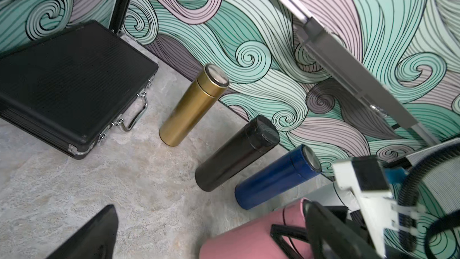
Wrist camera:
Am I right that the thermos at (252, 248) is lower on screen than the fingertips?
yes

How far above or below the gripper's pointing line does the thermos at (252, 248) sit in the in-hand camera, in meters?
down by 0.210

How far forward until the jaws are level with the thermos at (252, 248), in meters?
0.090

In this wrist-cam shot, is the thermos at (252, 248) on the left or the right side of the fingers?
right

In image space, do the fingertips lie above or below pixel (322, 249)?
above

